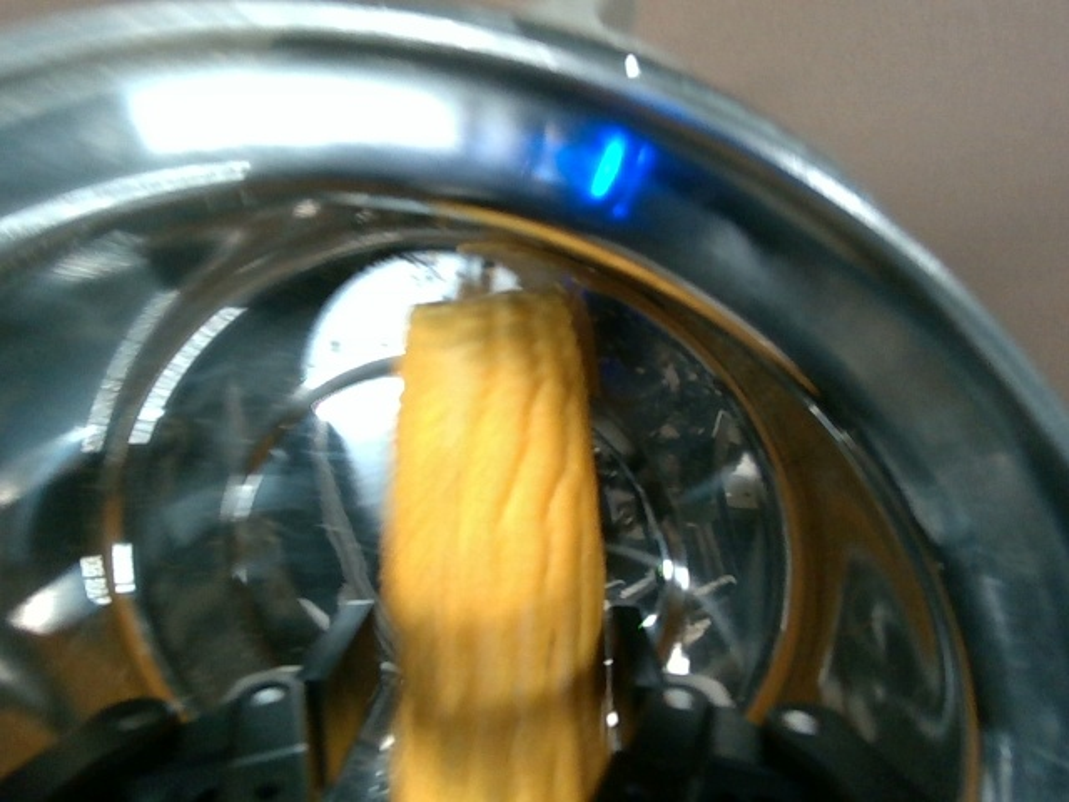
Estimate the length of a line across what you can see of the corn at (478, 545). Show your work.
Actual size ≈ 5.1 cm
Endpoints: (383, 547), (602, 543)
Size in the image = √((602 - 383)² + (547 - 543)²) = 219 px
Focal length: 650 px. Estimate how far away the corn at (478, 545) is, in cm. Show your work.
Distance = focal length · actual size / size in the image = 650 · 5.1 / 219 = 15.1 cm
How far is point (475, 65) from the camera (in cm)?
11.4
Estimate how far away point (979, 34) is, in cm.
18.2
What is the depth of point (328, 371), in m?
0.199
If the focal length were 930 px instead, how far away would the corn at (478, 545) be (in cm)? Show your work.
Distance = focal length · actual size / size in the image = 930 · 5.1 / 219 = 21.7 cm
